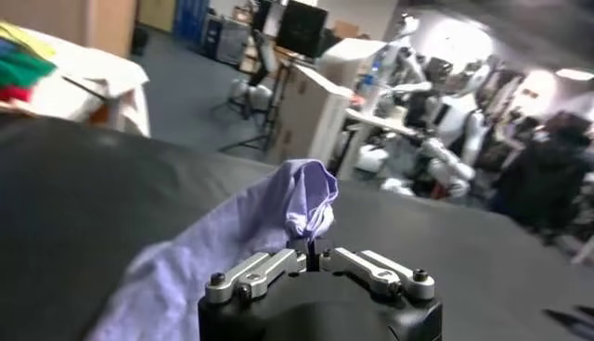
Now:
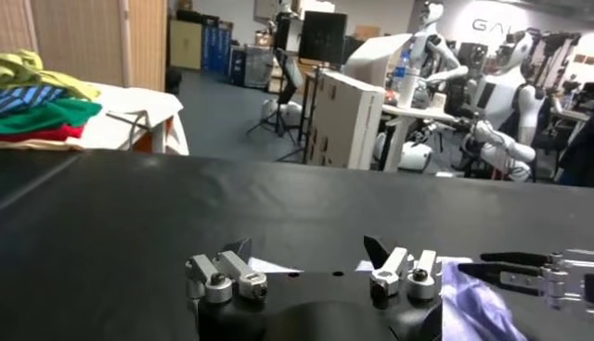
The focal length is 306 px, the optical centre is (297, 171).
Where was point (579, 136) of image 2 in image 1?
[512, 164]
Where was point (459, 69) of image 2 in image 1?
[424, 85]
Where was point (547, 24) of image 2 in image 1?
[506, 54]
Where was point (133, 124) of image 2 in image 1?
[90, 93]
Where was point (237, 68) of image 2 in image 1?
[210, 39]
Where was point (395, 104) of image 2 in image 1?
[359, 109]
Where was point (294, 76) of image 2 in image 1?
[268, 60]
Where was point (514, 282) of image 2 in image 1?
hidden
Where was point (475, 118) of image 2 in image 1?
[427, 134]
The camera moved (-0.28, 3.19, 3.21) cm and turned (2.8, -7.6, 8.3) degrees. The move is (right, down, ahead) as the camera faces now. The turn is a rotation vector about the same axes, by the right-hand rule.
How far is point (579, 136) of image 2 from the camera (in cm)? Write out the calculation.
Same point in image 1: (512, 164)
Lens distortion: small
Without the rotation = (512, 164) rotated by (-2.8, 7.6, -8.3) degrees = (576, 141)
Shift in y = 141 - 136 = 5 px, too small to triangulate
Estimated depth ≈ 267.5 cm
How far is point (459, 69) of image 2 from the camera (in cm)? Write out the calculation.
Same point in image 1: (424, 85)
Lens distortion: small
Without the rotation = (424, 85) rotated by (-2.8, 7.6, -8.3) degrees = (458, 75)
Shift in y = 75 - 69 = 6 px, too small to triangulate
Estimated depth ≈ 258.5 cm
